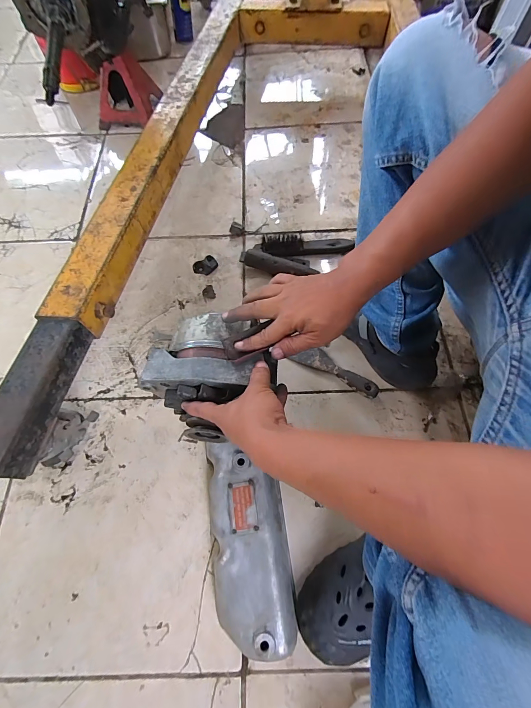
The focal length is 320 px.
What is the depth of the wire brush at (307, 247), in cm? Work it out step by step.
Opposite edges: (260, 244), (355, 244)
Actual size across the view ≈ 21.9 cm
Apparent size = 355 - 260 = 95 px
Depth = focal length × actual size / apparent size = 320 × 21.9 / 95 = 73.8 cm
